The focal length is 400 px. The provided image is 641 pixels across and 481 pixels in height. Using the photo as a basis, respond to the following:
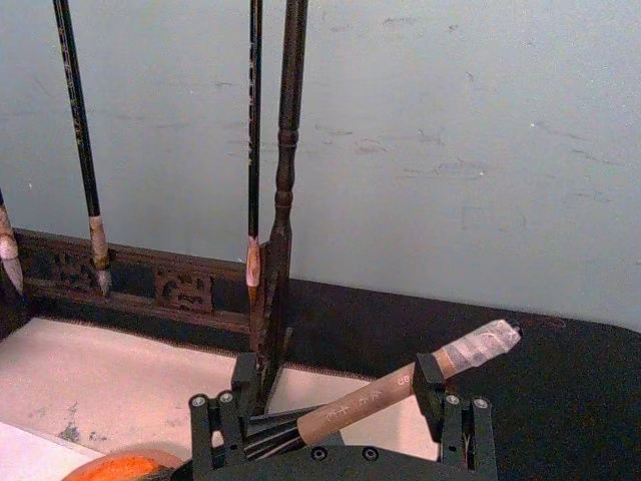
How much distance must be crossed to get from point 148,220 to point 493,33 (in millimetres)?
431

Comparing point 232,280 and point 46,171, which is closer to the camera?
point 232,280

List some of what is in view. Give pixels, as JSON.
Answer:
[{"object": "inkstone", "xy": [121, 467]}, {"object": "brush", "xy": [381, 394]}]

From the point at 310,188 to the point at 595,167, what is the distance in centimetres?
28.6

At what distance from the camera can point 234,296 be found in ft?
1.024

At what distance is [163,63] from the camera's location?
0.414 m

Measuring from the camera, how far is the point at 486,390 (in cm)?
33.5

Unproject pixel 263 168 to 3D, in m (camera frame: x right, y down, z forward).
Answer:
(-0.061, -0.081, 0.443)

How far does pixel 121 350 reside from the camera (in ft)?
1.136

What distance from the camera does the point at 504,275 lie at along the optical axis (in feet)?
1.456

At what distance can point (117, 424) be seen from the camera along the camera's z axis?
0.921 feet

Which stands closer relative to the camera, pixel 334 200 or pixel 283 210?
pixel 283 210

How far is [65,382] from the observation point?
31.1 cm

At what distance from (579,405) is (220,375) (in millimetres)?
301

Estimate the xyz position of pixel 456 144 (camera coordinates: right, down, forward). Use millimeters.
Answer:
(139, -97, 396)

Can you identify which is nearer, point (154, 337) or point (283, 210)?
point (283, 210)

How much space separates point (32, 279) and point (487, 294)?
1.498ft

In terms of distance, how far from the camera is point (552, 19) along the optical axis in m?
0.340
